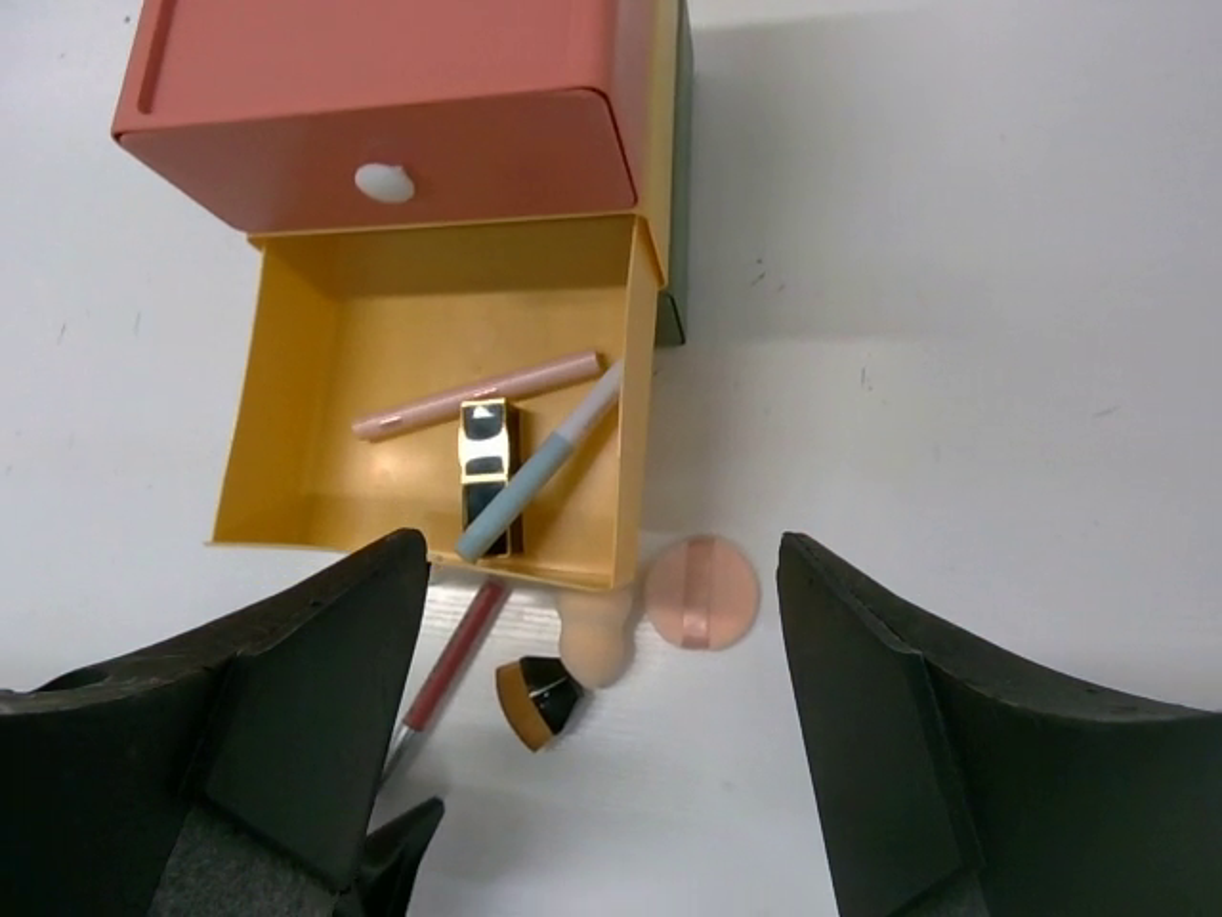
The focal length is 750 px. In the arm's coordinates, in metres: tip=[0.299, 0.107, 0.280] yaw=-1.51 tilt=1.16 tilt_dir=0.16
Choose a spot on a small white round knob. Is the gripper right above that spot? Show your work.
Small white round knob: at (384, 182)
Spot straight below the gripper: (729, 624)
Error right in the image ≈ -0.104 m
Error up in the image ≈ 0.150 m
Image right, in the arm's axes = (cos(yaw), sin(yaw)) = (cos(-1.51), sin(-1.51)) = (0.061, -0.998)
Image up, in the arm's axes = (-sin(yaw), cos(yaw)) = (0.998, 0.061)
Move = error right * image right + error up * image up = -0.104 * (0.061, -0.998) + 0.150 * (0.998, 0.061) = (0.143, 0.113) m
Goal = tip + move = (0.299, 0.107) + (0.143, 0.113) = (0.442, 0.220) m
Length of the move = sqrt(0.143^2 + 0.113^2) = 0.182 m
Lined up (within 0.02 m)? 0.182 >= 0.02, so no
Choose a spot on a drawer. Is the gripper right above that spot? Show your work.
Drawer: at (379, 319)
Spot straight below the gripper: (729, 624)
Error right in the image ≈ -0.171 m
Error up in the image ≈ 0.153 m
Image right, in the arm's axes = (cos(yaw), sin(yaw)) = (cos(-1.51), sin(-1.51)) = (0.061, -0.998)
Image up, in the arm's axes = (-sin(yaw), cos(yaw)) = (0.998, 0.061)
Move = error right * image right + error up * image up = -0.171 * (0.061, -0.998) + 0.153 * (0.998, 0.061) = (0.142, 0.180) m
Goal = tip + move = (0.299, 0.107) + (0.142, 0.180) = (0.441, 0.287) m
Length of the move = sqrt(0.142^2 + 0.180^2) = 0.229 m
Lined up (within 0.02 m)? 0.229 >= 0.02, so no
